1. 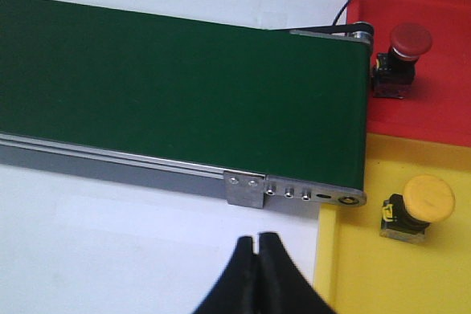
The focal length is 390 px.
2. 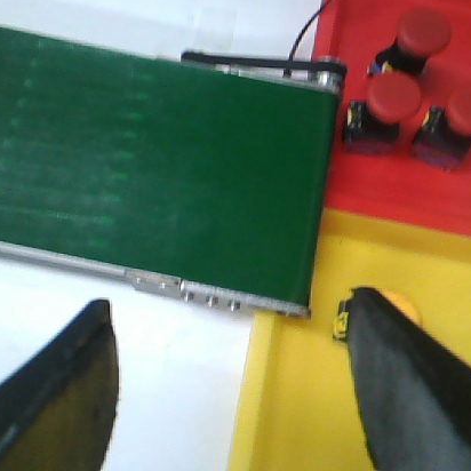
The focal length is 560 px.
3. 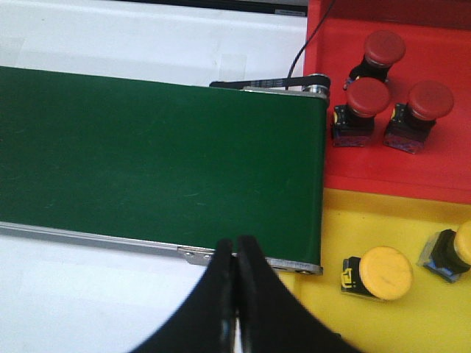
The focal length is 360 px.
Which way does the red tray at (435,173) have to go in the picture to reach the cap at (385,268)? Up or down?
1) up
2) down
2)
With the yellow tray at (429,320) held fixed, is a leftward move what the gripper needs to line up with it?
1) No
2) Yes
1)
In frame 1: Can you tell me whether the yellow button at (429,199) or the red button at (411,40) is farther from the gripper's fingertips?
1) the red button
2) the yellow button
1)
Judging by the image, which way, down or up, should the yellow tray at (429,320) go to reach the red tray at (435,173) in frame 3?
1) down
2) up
2)
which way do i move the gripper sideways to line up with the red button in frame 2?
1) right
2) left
1)
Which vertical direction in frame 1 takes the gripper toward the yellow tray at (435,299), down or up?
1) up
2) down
2)
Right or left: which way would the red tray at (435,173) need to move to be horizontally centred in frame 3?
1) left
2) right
1)
